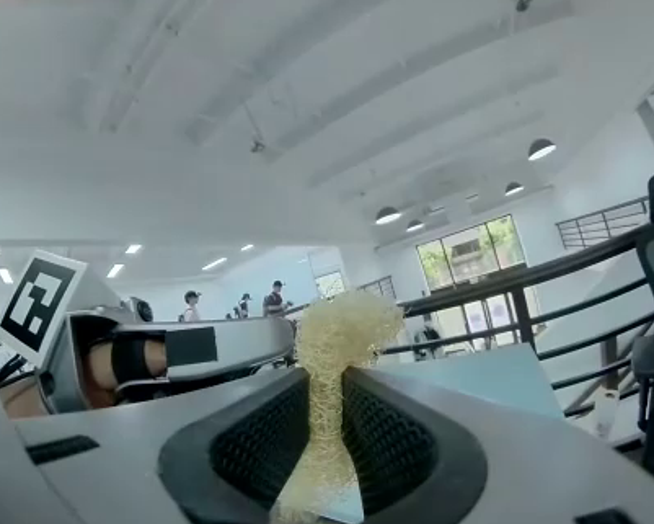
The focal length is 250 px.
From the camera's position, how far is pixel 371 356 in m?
0.103

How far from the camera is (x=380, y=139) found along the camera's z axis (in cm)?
441.9

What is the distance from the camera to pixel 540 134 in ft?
13.834

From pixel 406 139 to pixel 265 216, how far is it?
307.2cm

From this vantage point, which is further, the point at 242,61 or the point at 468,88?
the point at 468,88

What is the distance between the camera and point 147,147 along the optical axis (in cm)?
256.2

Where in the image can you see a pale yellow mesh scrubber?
[331,324]

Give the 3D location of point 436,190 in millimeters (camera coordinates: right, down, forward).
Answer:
(3050, -1980, 6318)

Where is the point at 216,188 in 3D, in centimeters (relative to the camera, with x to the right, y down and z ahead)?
(-170.0, -111.5, 345.6)

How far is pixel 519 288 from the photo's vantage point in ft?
3.084

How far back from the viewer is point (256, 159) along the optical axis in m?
4.038

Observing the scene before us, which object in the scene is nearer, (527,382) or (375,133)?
(527,382)

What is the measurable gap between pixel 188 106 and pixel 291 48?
4.675ft

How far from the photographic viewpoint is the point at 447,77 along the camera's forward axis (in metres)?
2.993

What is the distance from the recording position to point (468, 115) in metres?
3.831

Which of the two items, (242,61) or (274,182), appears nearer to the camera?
(242,61)

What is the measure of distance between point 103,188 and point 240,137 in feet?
6.726

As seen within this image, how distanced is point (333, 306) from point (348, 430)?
5.8 centimetres
